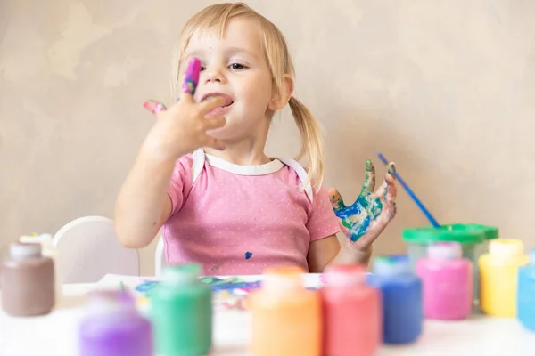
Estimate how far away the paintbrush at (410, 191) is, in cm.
80.3
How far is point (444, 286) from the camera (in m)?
0.598
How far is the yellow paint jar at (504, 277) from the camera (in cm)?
62.0
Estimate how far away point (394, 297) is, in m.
0.522
